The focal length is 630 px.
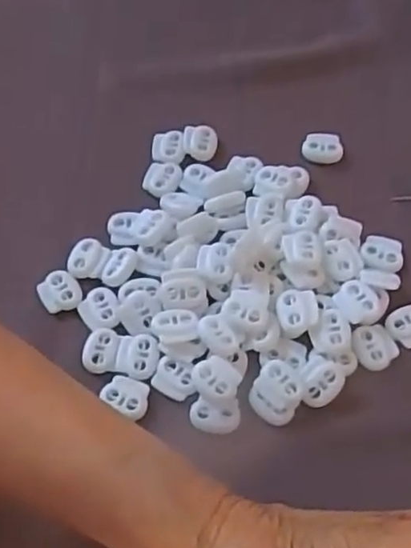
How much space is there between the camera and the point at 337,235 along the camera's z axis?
31.6 centimetres

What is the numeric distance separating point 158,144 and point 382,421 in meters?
0.196

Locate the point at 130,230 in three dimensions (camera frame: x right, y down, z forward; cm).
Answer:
(-3.9, -2.2, 32.8)

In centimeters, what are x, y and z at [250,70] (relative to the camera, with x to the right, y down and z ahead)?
(2.8, -12.5, 38.9)

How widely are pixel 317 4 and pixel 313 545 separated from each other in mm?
370

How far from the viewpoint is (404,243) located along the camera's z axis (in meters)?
0.318

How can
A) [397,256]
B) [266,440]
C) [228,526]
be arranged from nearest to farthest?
[228,526] → [266,440] → [397,256]

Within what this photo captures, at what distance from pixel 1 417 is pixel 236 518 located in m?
0.094

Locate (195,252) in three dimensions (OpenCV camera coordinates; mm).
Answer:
(-5, -11, 311)

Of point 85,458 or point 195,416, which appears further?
point 195,416

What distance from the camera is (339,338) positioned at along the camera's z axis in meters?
0.288

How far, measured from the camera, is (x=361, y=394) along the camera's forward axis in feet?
0.932

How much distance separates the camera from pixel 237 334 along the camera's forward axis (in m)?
0.291

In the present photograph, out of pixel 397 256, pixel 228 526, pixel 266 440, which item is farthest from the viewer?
pixel 397 256

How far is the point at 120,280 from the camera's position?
1.034 feet

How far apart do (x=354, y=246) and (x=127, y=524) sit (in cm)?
17.8

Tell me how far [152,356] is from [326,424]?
0.086m

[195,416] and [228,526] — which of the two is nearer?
[228,526]

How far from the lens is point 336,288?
30.6 cm

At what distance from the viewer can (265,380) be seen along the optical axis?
28.0 centimetres

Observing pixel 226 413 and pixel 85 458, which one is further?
pixel 226 413

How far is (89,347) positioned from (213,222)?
9.0 centimetres

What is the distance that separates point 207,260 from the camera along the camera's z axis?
1.010ft
